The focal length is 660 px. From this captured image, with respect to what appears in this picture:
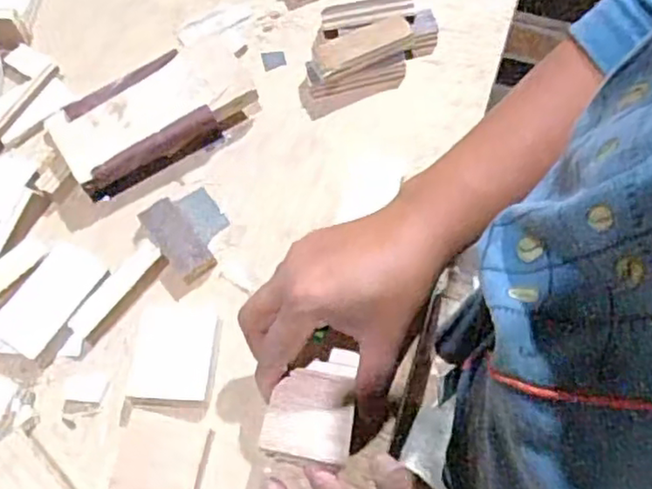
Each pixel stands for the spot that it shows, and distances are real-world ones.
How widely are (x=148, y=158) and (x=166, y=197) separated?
0.034 meters

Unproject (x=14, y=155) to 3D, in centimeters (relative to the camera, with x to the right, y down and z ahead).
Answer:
(-25.1, -7.1, 53.2)

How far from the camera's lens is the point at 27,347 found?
1.428 feet

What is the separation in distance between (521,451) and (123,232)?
1.108ft

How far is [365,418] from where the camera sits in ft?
1.353

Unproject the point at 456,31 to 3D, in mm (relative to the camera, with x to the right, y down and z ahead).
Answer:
(110, -180, 560)

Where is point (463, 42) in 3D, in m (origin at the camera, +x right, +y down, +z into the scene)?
(0.115, -0.169, 0.553)

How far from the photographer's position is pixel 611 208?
23.7 centimetres

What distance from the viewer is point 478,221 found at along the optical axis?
365 mm

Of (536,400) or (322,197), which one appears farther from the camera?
(322,197)

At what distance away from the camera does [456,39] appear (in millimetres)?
554

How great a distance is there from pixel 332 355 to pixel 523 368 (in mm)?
176

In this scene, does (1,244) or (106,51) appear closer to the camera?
(1,244)

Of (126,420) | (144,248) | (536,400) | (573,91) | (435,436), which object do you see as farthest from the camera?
(435,436)

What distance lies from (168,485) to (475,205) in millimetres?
240

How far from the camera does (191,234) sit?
47.3 cm

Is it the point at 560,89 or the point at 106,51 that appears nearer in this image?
the point at 560,89

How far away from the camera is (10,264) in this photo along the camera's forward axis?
0.472 metres

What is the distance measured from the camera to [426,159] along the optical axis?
508mm

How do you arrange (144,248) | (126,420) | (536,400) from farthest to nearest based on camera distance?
(144,248)
(126,420)
(536,400)

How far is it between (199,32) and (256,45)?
0.200ft

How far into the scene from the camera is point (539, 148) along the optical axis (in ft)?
1.159

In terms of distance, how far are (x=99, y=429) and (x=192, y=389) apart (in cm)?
6.2
